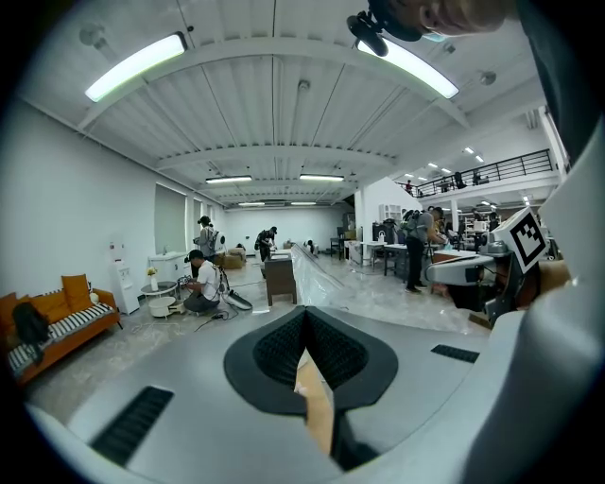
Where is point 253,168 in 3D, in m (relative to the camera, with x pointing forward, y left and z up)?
(3.526, 1.315, 1.896)

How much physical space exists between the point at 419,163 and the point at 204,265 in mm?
4545

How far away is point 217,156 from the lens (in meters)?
2.339

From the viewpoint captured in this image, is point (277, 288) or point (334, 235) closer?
point (277, 288)

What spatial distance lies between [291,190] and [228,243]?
136.23 inches

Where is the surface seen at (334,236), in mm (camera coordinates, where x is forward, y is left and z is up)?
(6192, -1396, 84)

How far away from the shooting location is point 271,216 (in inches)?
230.40

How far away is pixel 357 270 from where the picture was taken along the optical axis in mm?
4036

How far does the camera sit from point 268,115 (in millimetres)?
1721

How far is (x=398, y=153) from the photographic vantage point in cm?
271.6

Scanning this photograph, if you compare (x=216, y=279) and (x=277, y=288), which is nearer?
(x=216, y=279)

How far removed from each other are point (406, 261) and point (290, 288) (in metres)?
2.661

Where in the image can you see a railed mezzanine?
[492,170]

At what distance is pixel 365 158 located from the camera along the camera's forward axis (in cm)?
285.1

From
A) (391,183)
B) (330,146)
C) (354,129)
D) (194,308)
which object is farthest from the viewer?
(391,183)

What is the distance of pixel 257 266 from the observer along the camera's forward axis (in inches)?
206.27

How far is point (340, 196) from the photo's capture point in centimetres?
563.5

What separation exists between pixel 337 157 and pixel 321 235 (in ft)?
12.265
